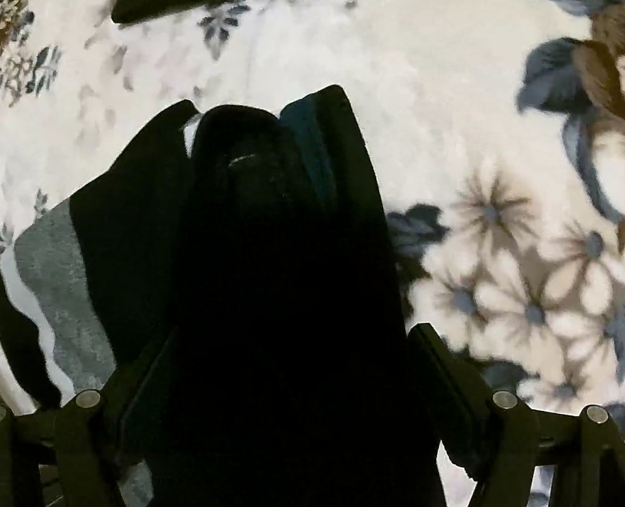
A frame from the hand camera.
Determine whether point (x=569, y=216) is positioned at a distance of less than 20 centimetres from the camera. Answer yes or no. Answer: yes
Determine whether point (x=65, y=123) is positioned at a distance of less than 30 centimetres from the camera. Answer yes or no. Answer: yes
Determine whether point (x=370, y=141) is positioned at a distance of less than 18 centimetres from the camera. Answer yes or no. Answer: yes
Determine whether point (x=400, y=31) is positioned at a distance of less than 6 centimetres from the camera. Answer yes or no. Answer: no
Determine whether point (x=376, y=50) is positioned at a distance of less than 20 centimetres from the camera. Answer yes or no. Answer: yes
Determine whether point (x=466, y=191) is positioned at a distance of less than 5 centimetres from the camera. Answer yes or no. Answer: no
From where this photo was taken, how far away is point (x=561, y=88)? No need to be exact. Answer: 10 centimetres
dist point (x=466, y=191) to point (x=569, y=216)? No need to be exact. Answer: 4 centimetres
